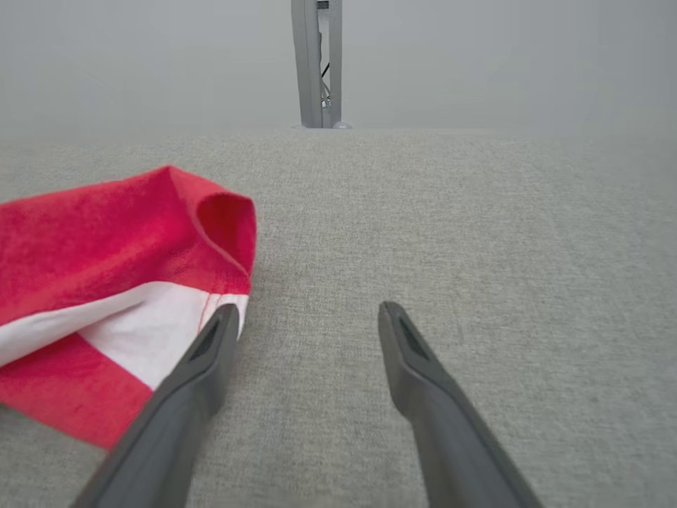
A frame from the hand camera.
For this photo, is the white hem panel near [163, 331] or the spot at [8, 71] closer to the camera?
the white hem panel near [163, 331]

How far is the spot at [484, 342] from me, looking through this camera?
0.145 metres

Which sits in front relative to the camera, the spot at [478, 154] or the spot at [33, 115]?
the spot at [478, 154]

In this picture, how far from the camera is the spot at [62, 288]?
0.108 metres

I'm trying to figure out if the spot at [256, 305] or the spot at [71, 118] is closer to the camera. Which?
the spot at [256, 305]

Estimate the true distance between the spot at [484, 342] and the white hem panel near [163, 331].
0.125 metres

